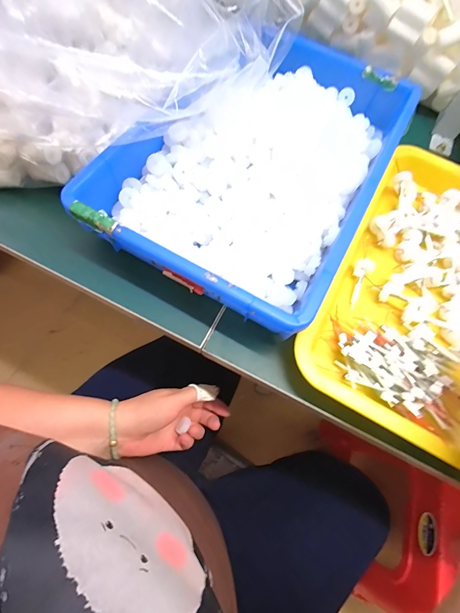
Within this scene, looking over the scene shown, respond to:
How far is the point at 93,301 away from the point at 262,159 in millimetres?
875

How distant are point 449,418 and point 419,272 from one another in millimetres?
143

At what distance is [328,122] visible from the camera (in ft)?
1.184

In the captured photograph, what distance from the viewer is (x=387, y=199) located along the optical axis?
367 mm

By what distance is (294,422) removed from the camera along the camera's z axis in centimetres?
97.0

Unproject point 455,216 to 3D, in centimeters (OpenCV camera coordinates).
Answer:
(25.6, -10.3, 34.3)

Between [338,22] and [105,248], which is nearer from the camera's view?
[105,248]

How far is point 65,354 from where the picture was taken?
0.994m

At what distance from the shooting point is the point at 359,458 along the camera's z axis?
73.8cm

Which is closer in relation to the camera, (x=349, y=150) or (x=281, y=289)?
(x=281, y=289)

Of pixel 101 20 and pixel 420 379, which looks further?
pixel 101 20

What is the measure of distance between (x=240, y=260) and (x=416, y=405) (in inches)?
8.11

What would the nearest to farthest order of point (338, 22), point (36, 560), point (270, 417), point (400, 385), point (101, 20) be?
point (36, 560), point (400, 385), point (101, 20), point (338, 22), point (270, 417)

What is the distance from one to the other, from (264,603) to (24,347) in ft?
3.202

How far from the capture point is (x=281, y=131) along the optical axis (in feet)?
1.098

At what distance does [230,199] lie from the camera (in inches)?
12.92

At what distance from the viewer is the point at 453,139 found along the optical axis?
1.380 feet

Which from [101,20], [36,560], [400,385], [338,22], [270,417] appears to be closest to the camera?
[36,560]

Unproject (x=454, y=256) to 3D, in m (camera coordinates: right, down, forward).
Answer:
(0.241, -0.054, 0.326)

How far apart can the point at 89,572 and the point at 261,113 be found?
42.8cm

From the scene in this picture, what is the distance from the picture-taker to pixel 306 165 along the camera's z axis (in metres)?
0.331

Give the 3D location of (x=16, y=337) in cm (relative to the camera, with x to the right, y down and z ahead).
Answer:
(-70.9, 10.4, 100.4)

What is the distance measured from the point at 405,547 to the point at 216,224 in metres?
0.629
